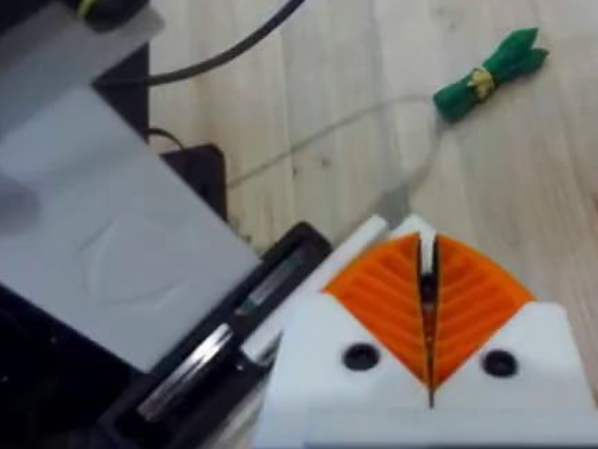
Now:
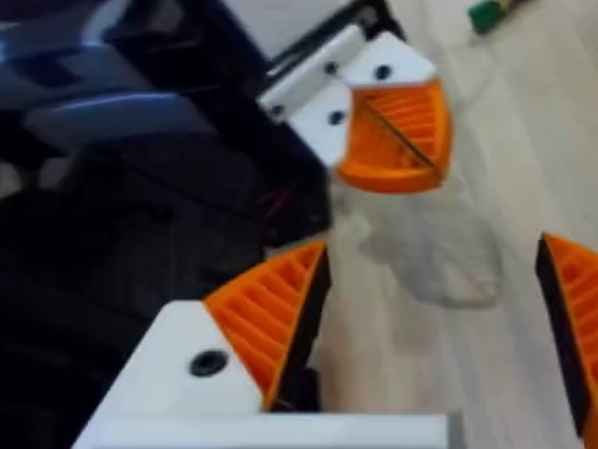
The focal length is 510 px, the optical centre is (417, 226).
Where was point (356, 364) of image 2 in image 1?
out of view
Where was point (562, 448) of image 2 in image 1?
out of view
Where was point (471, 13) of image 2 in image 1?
[440, 102]
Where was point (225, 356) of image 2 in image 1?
on the gripper
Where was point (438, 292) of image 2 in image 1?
out of view
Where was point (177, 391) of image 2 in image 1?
on the gripper
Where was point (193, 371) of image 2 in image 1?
on the gripper
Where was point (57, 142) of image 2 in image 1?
out of view
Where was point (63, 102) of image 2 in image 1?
out of view
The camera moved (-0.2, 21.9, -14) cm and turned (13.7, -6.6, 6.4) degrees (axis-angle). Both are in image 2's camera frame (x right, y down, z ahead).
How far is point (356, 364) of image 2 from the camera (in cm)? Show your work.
Same point in image 1: out of view, so can't triangulate
Depth ≈ 40.8 cm
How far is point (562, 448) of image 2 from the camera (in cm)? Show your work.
Same point in image 1: out of view, so can't triangulate
Depth ≈ 33.8 cm
